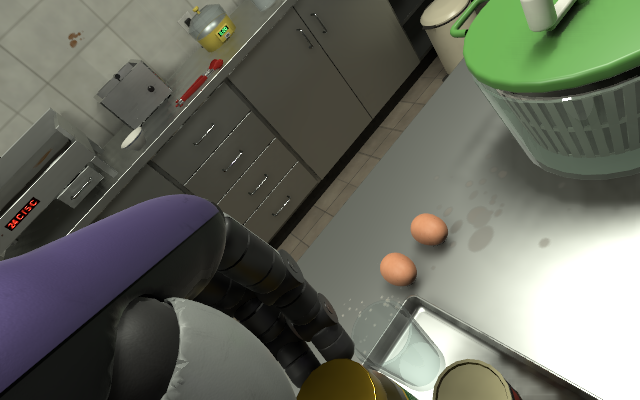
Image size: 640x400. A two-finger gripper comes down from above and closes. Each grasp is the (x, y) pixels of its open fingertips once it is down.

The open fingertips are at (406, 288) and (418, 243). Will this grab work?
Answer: No

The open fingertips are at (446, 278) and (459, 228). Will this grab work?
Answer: No

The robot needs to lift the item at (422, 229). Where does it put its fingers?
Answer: [[427, 262], [440, 210]]

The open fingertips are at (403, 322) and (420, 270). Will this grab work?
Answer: No

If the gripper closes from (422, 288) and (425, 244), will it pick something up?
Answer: No

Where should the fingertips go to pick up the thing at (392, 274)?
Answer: [[385, 291], [420, 259]]

